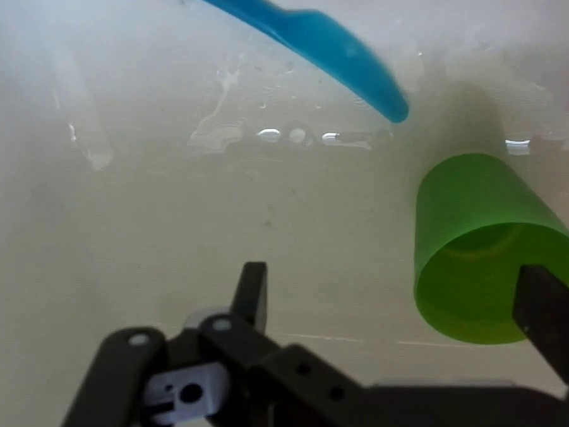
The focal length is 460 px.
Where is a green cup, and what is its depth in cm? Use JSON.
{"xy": [481, 259], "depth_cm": 26.5}
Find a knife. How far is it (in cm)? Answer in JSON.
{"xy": [336, 57], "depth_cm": 23.4}
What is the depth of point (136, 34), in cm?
24.0
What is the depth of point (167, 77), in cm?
25.2
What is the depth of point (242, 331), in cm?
11.2
